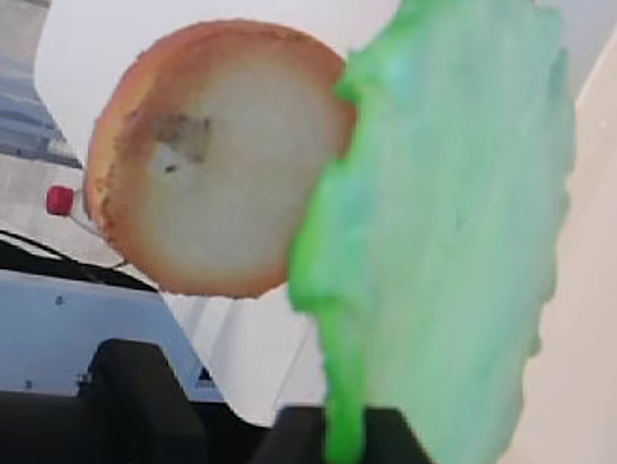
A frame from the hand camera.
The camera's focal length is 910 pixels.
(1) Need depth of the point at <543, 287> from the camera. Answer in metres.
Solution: It's roughly 0.171 m from the lens.
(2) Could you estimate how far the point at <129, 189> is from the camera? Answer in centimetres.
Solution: Depth: 28.2 cm.
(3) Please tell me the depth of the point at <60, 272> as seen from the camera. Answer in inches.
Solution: About 44.3 in from the camera.
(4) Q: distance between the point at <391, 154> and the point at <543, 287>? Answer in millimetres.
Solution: 67 mm
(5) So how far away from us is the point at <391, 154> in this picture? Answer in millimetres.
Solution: 117 mm from the camera.
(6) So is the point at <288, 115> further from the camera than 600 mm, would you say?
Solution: No
